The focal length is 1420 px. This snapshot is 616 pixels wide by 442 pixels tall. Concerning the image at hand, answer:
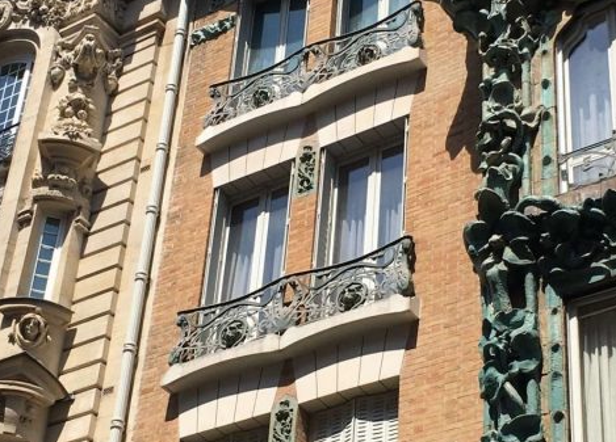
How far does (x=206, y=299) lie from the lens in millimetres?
17820

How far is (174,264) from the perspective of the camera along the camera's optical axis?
728 inches

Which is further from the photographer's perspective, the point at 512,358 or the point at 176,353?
the point at 176,353

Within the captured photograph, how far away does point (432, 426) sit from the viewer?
14.7 metres

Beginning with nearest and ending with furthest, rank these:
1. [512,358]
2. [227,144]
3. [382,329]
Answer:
[512,358] < [382,329] < [227,144]

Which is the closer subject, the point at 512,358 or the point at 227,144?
the point at 512,358

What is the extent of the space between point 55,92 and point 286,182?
4.67 metres

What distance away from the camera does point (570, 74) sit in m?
15.4

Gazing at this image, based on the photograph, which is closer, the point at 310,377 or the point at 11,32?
the point at 310,377

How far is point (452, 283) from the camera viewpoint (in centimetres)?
1561

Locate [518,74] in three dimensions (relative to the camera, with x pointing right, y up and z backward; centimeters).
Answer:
(229, 160, -1548)

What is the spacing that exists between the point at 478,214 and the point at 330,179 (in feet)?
11.8

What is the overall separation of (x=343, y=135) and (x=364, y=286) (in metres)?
2.60

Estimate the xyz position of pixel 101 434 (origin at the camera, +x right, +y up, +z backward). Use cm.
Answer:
(-251, -260, -1736)

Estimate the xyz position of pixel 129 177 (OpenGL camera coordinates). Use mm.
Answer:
(-2483, 603, -19840)

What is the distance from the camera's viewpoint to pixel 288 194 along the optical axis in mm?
18350

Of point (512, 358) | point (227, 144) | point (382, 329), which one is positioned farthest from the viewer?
point (227, 144)

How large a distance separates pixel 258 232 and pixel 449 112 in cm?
303

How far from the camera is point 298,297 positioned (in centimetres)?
1664

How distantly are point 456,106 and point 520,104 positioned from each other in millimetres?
2024

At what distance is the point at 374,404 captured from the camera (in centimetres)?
1567

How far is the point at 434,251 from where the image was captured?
52.6 feet

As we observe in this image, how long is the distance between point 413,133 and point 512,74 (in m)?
2.21
